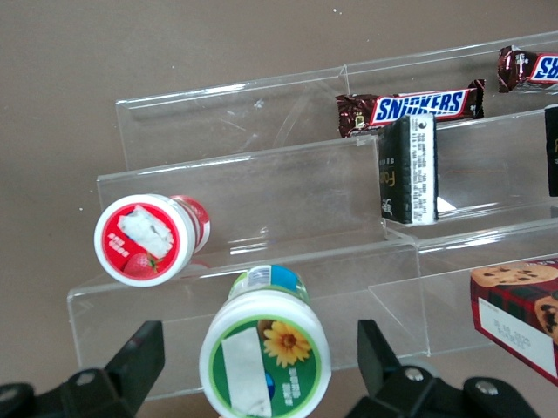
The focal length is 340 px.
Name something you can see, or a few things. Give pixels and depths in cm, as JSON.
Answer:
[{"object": "green gum", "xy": [264, 352], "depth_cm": 13.5}]

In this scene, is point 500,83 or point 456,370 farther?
point 456,370

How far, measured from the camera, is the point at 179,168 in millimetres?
277

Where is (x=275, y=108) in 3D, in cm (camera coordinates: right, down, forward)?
(-0.9, -10.9, 36.2)

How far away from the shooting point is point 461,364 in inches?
14.91

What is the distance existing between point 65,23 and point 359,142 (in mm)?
334

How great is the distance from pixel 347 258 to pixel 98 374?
6.23 inches

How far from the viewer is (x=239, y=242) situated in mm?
291

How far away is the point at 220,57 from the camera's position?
0.36 m

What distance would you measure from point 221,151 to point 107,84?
14.1cm

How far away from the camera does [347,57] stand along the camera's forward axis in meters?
0.36

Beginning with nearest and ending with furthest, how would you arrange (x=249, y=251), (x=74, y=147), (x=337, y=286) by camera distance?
(x=337, y=286) → (x=249, y=251) → (x=74, y=147)

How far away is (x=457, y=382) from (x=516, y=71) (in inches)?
13.32

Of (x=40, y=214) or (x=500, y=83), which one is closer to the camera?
(x=500, y=83)

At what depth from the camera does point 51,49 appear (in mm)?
353

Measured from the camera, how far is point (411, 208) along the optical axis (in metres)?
0.23

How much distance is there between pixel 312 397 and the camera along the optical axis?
137 mm

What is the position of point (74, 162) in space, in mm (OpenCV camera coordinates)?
(-225, -51, 359)
